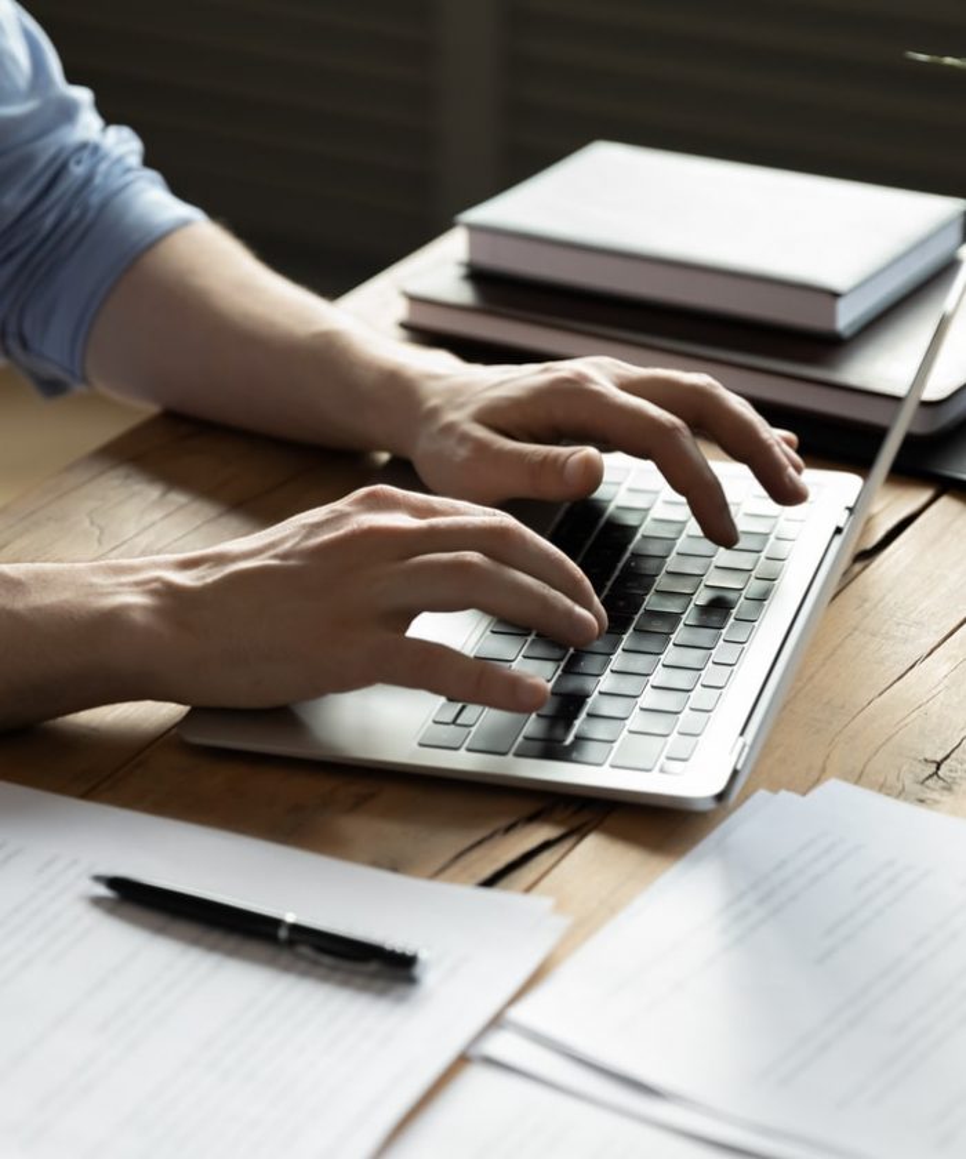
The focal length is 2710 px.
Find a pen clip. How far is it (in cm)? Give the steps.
Location: (359, 963)
Opposite edges: (289, 948), (420, 976)
Apparent span = √((420 - 289)² + (976 - 948)²) = 134 px
Real span ≈ 4.7 cm
Depth = focal length · real span / apparent span = 2710 · 4.7 / 134 = 95.1 cm
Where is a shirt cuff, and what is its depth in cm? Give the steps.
Location: (97, 278)
Opposite edges: (33, 382), (160, 181)
Apparent span = √((160 - 33)² + (382 - 181)²) = 238 px
Real span ≈ 12.9 cm
Depth = focal length · real span / apparent span = 2710 · 12.9 / 238 = 146.9 cm
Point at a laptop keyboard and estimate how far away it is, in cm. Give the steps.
Location: (643, 635)
Opposite edges: (516, 756), (765, 494)
Apparent span = √((765 - 516)² + (756 - 494)²) = 361 px
Real span ≈ 15.1 cm
Depth = focal length · real span / apparent span = 2710 · 15.1 / 361 = 113.4 cm
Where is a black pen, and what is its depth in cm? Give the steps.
Location: (271, 929)
Opposite edges: (94, 879), (420, 970)
Apparent span = √((420 - 94)² + (970 - 879)²) = 338 px
Real span ≈ 12.1 cm
Depth = focal length · real span / apparent span = 2710 · 12.1 / 338 = 97.0 cm
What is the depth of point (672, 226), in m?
1.467
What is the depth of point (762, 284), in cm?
139.7
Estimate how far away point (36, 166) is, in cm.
146.9
